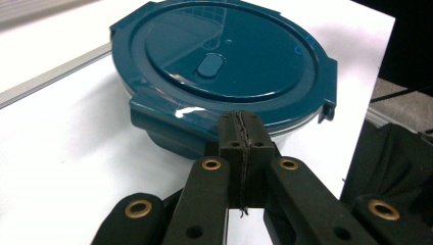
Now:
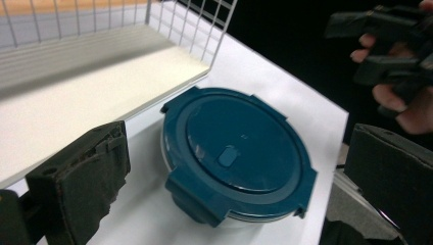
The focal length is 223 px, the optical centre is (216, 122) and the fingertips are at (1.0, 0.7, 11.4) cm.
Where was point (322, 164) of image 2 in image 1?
[360, 68]
